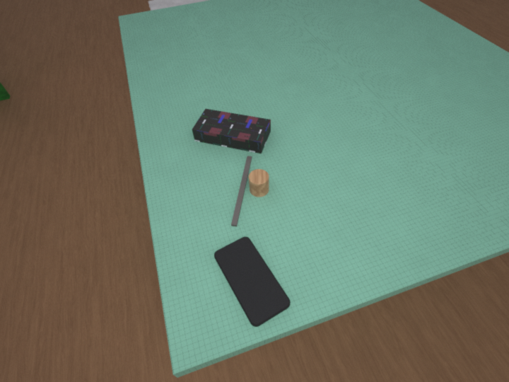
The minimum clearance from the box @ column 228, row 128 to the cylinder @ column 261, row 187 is 8 cm.
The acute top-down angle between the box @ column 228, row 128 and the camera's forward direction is 70°.
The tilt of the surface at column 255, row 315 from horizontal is 0°.
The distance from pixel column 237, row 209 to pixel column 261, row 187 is 6 cm.
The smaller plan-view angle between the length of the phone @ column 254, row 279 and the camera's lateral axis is 60°.
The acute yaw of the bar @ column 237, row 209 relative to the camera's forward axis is 11°.
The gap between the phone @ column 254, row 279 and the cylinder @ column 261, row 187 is 9 cm.
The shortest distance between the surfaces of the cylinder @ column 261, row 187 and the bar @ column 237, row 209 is 1 cm.
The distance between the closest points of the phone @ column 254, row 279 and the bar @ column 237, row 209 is 3 cm.
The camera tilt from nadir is 39°.
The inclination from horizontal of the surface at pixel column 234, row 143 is 90°.
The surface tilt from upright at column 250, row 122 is 90°.
